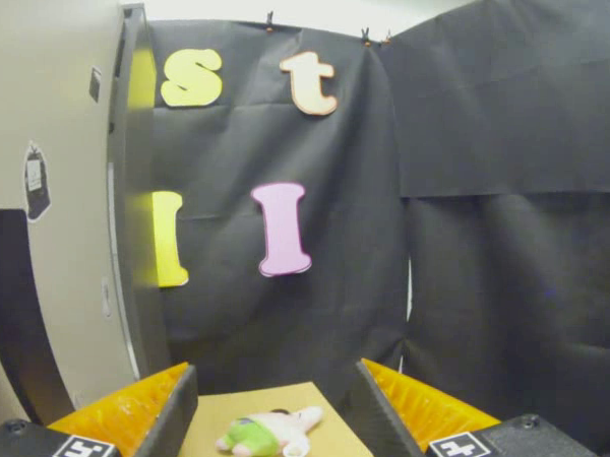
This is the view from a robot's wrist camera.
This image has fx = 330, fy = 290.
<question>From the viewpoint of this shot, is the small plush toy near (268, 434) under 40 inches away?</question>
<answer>Yes</answer>
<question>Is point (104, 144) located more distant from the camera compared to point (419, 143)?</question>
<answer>No</answer>
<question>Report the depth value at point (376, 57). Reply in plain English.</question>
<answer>In this image, the depth of point (376, 57) is roughly 43.1 inches.</answer>
